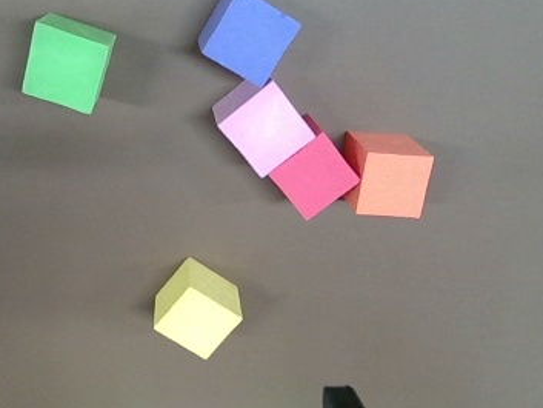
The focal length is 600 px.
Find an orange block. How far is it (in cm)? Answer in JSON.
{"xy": [391, 162], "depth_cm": 51.5}
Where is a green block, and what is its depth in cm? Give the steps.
Position in the image: (69, 51)
Endpoints: (30, 50), (103, 74)
Size in the image = √((103 - 30)² + (74 - 50)²) = 77 px
Actual size ≈ 6.0 cm
Distance = focal length × actual size / size in the image = 600 × 6.0 / 77 = 46.8 cm
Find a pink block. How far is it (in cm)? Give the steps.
Position in the image: (262, 123)
Endpoints: (234, 89), (287, 157)
Size in the image = √((287 - 234)² + (157 - 89)²) = 86 px
Actual size ≈ 7.8 cm
Distance = focal length × actual size / size in the image = 600 × 7.8 / 86 = 54.4 cm
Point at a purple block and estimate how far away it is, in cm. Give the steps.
Position in the image: (248, 33)
Endpoints: (213, 14), (281, 56)
Size in the image = √((281 - 213)² + (56 - 14)²) = 80 px
Actual size ≈ 6.4 cm
Distance = focal length × actual size / size in the image = 600 × 6.4 / 80 = 48.0 cm
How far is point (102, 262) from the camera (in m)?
0.611
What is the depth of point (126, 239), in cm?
60.2
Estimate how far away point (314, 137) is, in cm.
50.4
